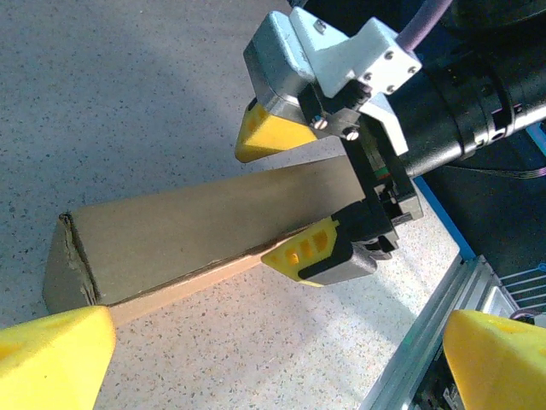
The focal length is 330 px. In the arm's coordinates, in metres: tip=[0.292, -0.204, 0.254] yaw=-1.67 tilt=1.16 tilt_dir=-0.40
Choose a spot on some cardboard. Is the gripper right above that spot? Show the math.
Cardboard: pixel (133, 255)
Going straight down, the gripper lands at: (111, 388)
Error right in the image ~ -0.032 m (measured parallel to the ground, though from here the point appears right of the landing spot)
Error up in the image ~ 0.043 m
Image right, in the arm's axes = (cos(yaw), sin(yaw)) = (cos(-1.67), sin(-1.67)) = (-0.099, -0.995)
Image up, in the arm's axes = (-sin(yaw), cos(yaw)) = (0.995, -0.099)
Move = error right * image right + error up * image up = -0.032 * (-0.099, -0.995) + 0.043 * (0.995, -0.099) = (0.046, 0.028) m
Target = tip + move = (0.292, -0.204) + (0.046, 0.028) = (0.338, -0.176) m
Length of the move = sqrt(0.046**2 + 0.028**2) = 0.054 m
Lined up (within 0.02 m)? 0.054 >= 0.02, so no
